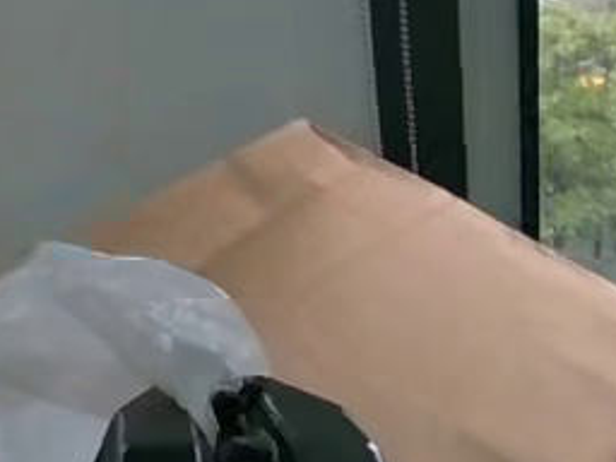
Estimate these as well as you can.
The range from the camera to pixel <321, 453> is 7.8 centimeters.
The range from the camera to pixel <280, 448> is 7.9 centimeters.
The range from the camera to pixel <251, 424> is 8.4 centimeters.
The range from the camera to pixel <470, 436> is 36.3 centimeters.
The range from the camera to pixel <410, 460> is 35.0 centimeters.
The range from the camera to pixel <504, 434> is 36.7 centimeters.
